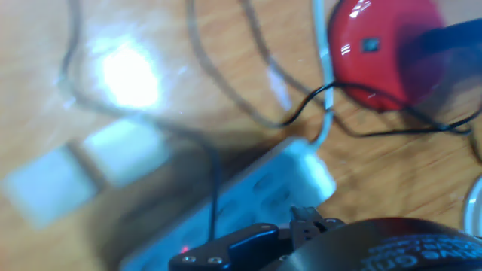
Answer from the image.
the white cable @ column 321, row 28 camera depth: 36 centimeters
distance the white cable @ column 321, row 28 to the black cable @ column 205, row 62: 13 centimeters
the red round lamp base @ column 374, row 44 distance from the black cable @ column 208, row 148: 20 centimeters
